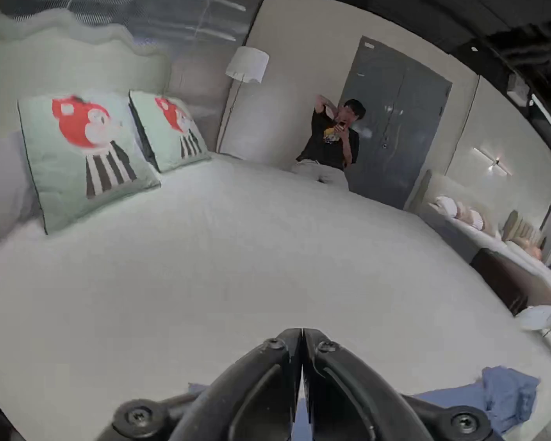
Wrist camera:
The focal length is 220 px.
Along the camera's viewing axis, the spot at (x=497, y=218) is 2.67 meters out.
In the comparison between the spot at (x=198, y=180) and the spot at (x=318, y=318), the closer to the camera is the spot at (x=318, y=318).
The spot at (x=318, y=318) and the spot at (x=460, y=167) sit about 3.68 meters from each other.
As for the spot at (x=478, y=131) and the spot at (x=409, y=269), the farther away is the spot at (x=478, y=131).
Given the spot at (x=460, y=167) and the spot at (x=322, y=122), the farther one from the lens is the spot at (x=460, y=167).
